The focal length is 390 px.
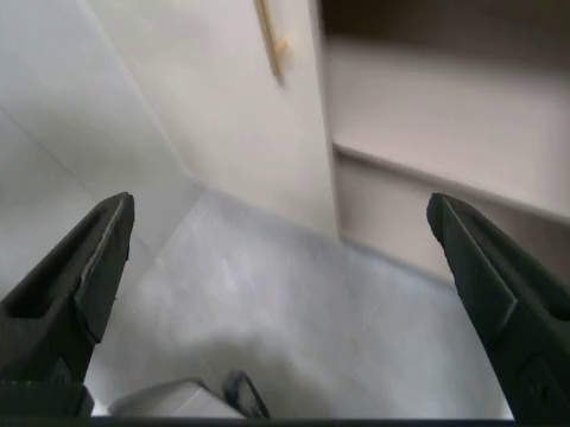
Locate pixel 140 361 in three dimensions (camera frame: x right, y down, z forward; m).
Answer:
(-0.366, 0.376, 0.953)

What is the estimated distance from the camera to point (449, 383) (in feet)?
2.521

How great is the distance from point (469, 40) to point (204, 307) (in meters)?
0.803

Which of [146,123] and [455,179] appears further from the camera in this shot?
[146,123]

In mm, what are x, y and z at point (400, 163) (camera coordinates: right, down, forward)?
(167, -73, 578)

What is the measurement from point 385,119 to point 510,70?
21.2 centimetres

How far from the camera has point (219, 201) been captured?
3.572 feet

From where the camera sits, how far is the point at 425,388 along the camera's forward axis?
0.775 meters

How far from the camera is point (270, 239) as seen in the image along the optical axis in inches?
39.90

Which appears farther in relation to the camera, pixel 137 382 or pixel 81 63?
pixel 137 382

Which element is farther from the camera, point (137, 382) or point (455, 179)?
point (137, 382)

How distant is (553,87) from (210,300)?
813 mm

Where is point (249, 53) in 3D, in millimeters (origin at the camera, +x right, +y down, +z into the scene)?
(-42, -188, 453)

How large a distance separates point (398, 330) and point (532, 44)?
58.2 cm

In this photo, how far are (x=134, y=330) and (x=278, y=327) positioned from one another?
1.291 ft

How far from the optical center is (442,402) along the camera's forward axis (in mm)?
756

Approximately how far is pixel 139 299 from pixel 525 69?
0.990 metres

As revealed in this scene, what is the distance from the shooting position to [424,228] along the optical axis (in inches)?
31.60

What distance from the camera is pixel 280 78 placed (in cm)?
46.1

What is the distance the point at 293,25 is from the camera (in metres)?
0.387

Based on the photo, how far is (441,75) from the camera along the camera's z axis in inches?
25.81
